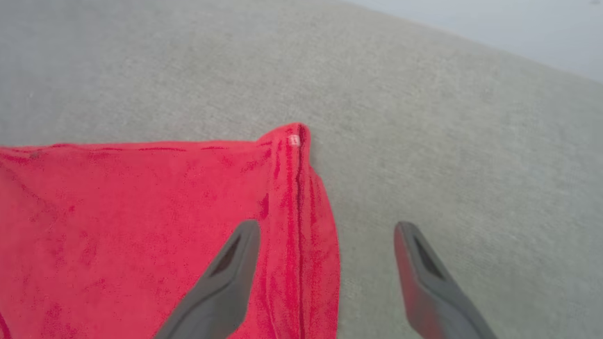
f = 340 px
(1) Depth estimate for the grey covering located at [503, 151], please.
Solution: 23.8 centimetres.
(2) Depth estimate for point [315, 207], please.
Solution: 22.7 centimetres.
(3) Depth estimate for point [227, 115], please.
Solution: 26.1 centimetres.
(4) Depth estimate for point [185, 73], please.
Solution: 28.2 centimetres.
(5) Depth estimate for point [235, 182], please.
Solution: 23.7 centimetres.
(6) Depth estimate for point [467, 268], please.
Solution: 20.6 centimetres.
